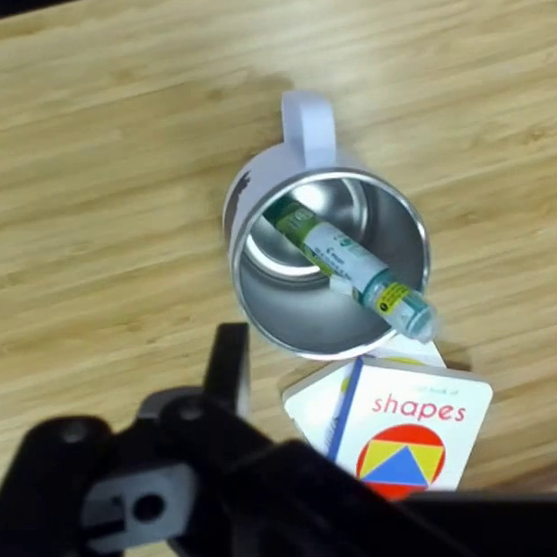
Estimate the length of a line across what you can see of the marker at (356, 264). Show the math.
Actual size ≈ 2.2 cm
Edges: (338, 289), (367, 250)
Size in the image = √((367 - 338)² + (289 - 250)²) = 49 px
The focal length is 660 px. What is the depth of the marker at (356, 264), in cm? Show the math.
Depth = focal length · actual size / size in the image = 660 · 2.2 / 49 = 29.6 cm
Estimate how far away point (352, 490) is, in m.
0.089
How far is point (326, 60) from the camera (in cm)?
35.2
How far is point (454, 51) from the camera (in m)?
0.361
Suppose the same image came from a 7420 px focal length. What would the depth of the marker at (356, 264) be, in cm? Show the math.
Depth = focal length · actual size / size in the image = 7420 · 2.2 / 49 = 333.1 cm
